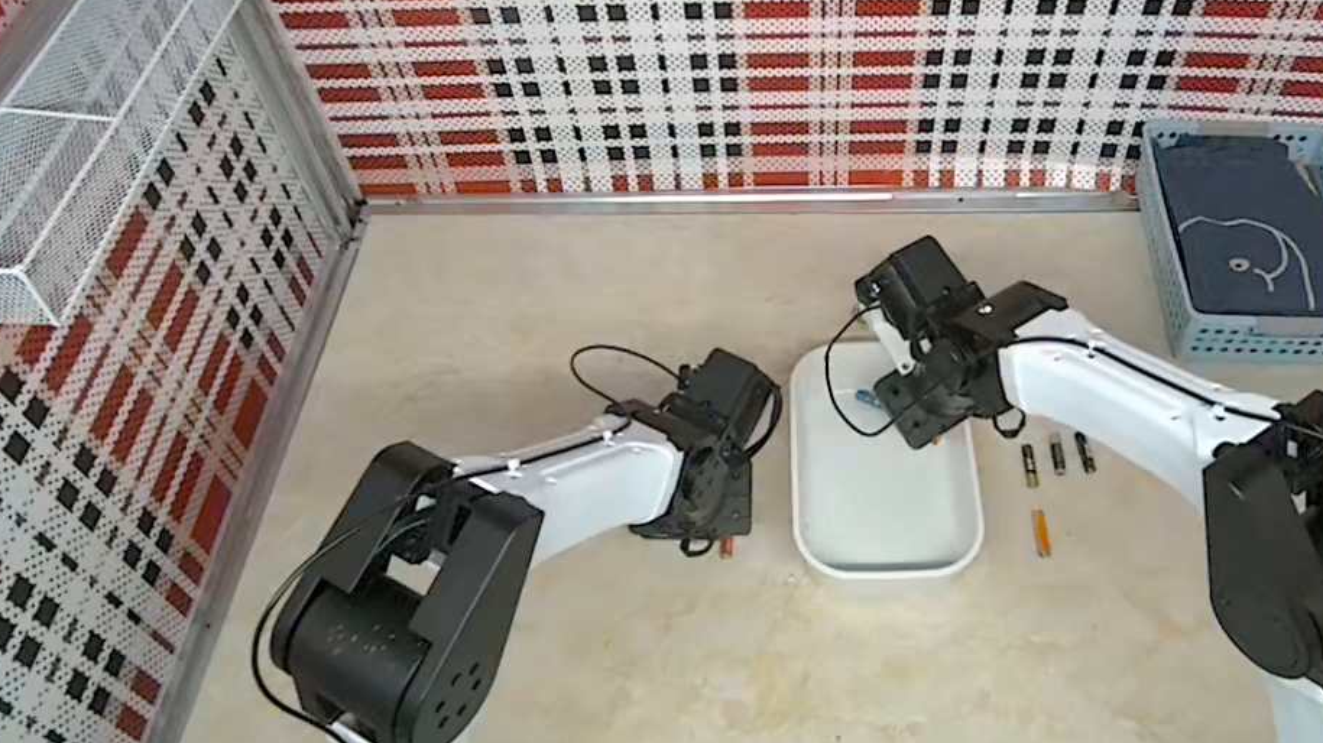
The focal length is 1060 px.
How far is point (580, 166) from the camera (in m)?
1.275
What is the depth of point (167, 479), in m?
0.942
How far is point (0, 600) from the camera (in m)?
0.745
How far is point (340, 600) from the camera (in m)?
0.510
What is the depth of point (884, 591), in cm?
92.7
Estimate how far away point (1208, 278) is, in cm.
105.5
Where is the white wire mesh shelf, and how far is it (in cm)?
(12, 237), 69.4 cm
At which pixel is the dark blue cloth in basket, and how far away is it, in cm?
(1254, 233), 108.5 cm
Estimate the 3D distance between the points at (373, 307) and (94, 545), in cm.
37.8
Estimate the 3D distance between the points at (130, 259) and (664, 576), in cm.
52.7
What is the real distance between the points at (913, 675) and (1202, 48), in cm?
72.0
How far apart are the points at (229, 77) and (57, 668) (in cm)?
56.7
